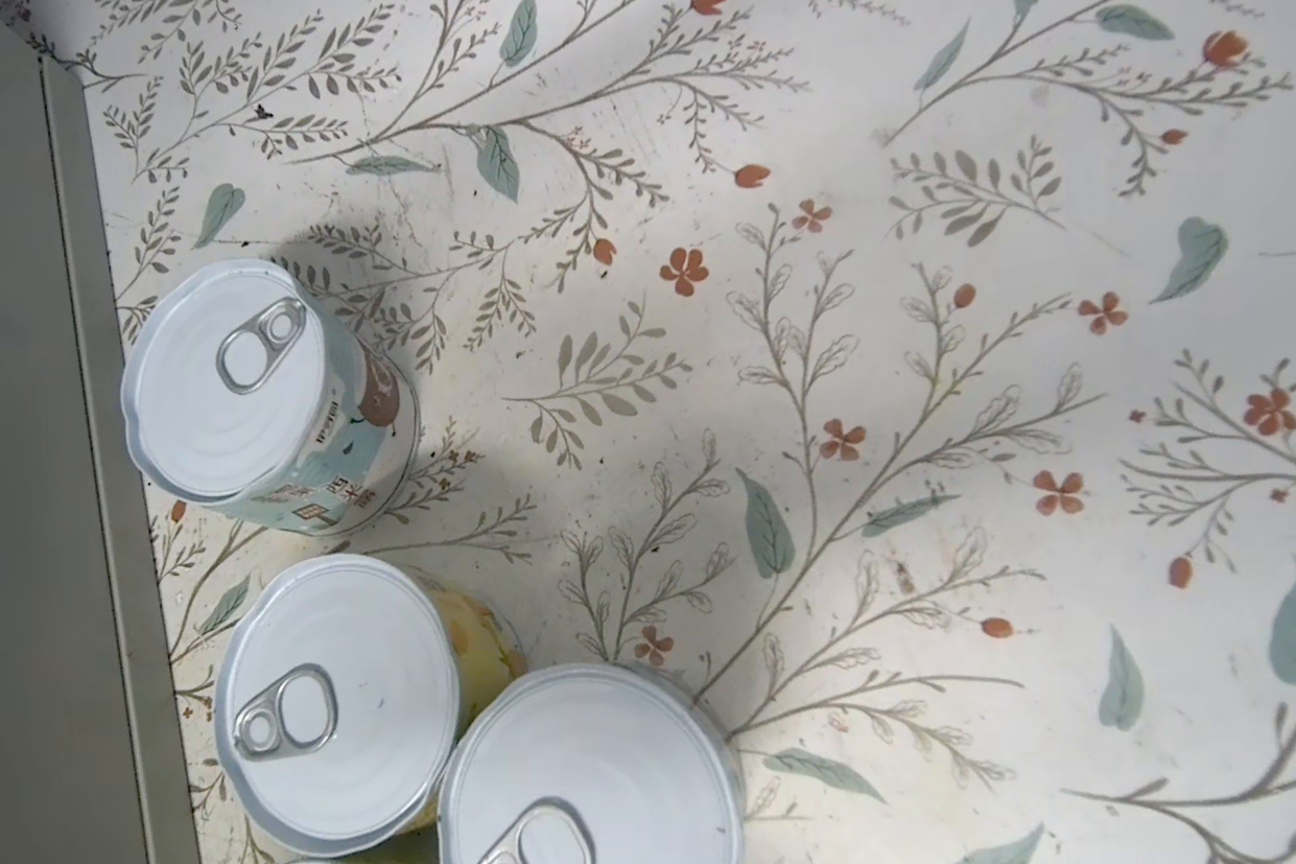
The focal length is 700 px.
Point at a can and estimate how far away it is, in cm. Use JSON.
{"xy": [267, 404], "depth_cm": 21.5}
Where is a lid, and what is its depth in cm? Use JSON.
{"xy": [337, 687], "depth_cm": 19.4}
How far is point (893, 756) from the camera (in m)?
0.210
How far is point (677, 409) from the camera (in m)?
0.245
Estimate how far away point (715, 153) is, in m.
0.258
